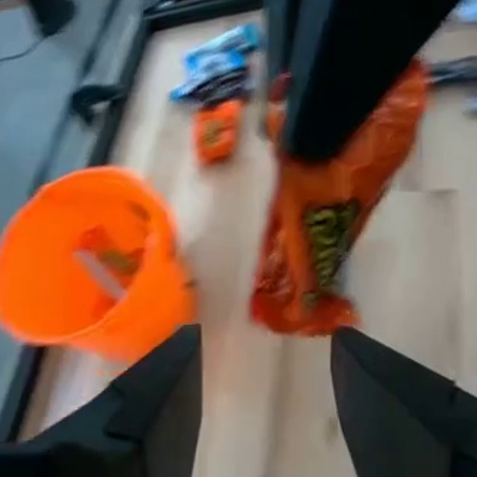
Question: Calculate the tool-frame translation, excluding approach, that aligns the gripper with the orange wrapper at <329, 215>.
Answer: Right: 1.3 centimeters, then up: 2.9 centimeters.

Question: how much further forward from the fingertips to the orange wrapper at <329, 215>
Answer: 0.6 centimeters.

